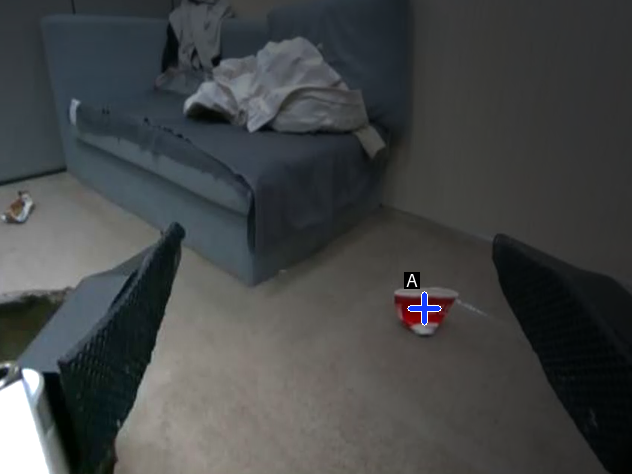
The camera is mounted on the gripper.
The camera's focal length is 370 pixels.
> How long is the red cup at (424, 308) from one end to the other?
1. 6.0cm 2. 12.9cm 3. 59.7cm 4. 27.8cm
2
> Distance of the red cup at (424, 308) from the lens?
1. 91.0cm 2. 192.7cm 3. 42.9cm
1
